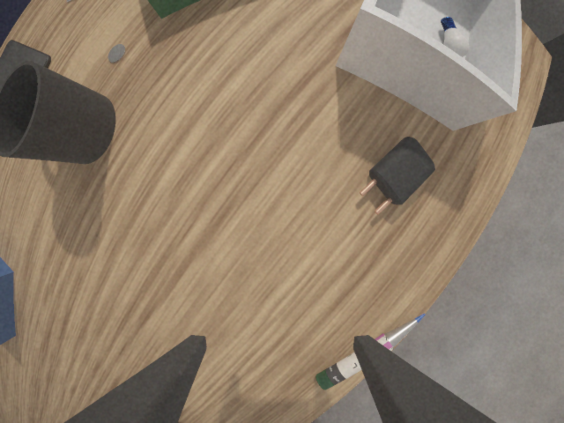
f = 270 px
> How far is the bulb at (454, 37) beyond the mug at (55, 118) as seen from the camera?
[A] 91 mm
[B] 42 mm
[B] 42 mm
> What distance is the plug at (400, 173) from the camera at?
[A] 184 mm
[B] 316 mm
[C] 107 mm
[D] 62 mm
[A] 184 mm
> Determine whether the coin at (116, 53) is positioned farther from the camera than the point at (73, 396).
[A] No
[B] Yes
[A] No
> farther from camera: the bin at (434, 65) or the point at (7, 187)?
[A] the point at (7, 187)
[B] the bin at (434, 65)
[A] the point at (7, 187)
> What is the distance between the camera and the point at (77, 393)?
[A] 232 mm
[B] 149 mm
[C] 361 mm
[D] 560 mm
[A] 232 mm
